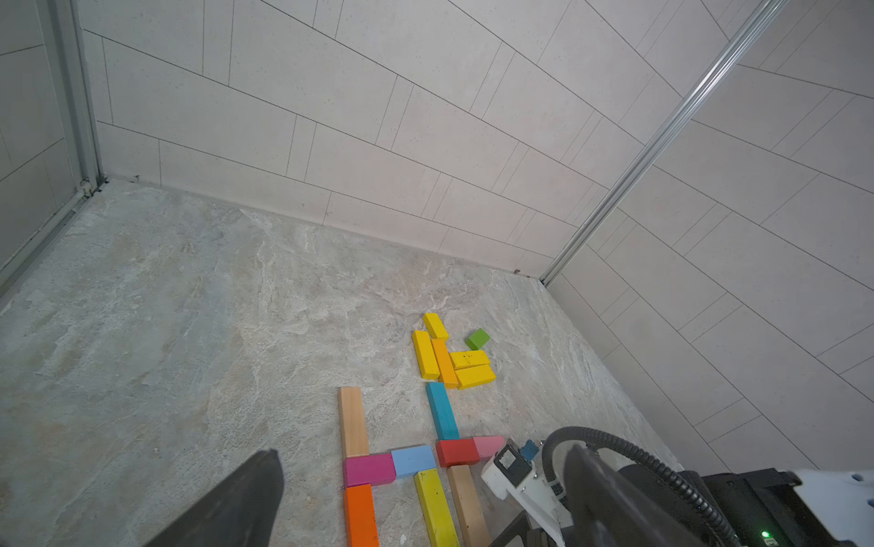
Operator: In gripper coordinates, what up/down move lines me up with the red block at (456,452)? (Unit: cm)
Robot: down by 29.6
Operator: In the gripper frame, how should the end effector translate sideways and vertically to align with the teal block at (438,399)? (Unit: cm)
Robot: right by 2.1, down by 27.3
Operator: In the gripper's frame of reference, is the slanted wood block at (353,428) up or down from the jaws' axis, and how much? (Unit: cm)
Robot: down by 23.2
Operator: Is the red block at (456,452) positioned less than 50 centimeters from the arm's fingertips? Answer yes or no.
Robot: Yes
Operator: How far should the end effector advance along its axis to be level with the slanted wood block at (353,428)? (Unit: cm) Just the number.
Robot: 20.4
